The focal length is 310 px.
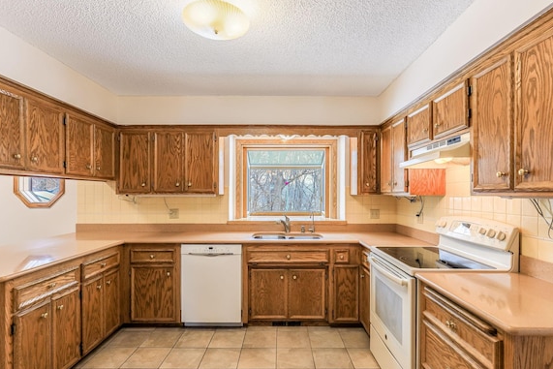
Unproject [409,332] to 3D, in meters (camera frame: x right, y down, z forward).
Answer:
(0.79, 0.88, 1.78)

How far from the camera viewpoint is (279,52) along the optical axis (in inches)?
92.0

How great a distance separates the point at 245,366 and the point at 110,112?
9.14 feet

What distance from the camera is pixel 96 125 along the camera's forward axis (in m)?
2.99

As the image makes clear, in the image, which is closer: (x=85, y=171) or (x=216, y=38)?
(x=216, y=38)

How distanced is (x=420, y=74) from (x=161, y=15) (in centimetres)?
188

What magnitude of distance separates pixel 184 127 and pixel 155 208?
100 centimetres

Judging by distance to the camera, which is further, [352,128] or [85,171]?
[352,128]

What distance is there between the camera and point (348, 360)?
2.36 meters

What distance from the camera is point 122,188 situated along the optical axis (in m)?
3.24

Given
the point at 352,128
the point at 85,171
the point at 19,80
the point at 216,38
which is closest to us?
the point at 216,38

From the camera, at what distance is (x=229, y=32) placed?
5.73ft

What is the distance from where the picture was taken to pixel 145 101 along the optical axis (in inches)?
133

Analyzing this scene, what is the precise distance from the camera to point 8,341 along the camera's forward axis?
1.68m

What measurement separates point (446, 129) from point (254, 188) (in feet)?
7.86

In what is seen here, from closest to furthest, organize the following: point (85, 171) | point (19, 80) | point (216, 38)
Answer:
point (216, 38)
point (19, 80)
point (85, 171)

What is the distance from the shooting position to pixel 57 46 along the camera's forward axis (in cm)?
229

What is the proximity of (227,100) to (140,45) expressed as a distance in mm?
1210

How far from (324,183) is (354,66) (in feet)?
5.17

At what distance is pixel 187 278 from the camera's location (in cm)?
293

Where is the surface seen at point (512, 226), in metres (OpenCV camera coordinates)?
(1.37, 0.24, 1.75)

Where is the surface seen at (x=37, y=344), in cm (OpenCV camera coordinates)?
(-149, 99, 189)

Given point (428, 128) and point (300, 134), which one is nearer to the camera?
point (428, 128)
